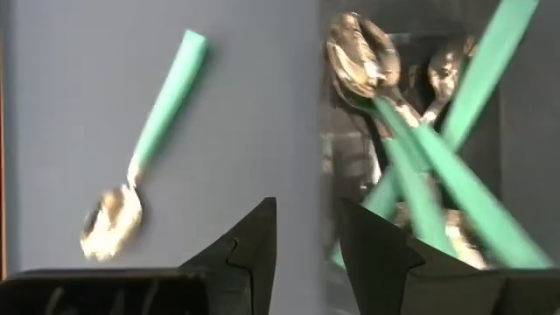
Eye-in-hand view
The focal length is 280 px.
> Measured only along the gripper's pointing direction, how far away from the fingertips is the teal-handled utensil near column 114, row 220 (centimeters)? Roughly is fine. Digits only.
10
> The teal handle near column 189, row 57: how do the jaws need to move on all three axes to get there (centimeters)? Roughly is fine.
8 left, 6 up and 14 forward
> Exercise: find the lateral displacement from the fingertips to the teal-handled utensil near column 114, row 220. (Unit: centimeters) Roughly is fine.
15 left
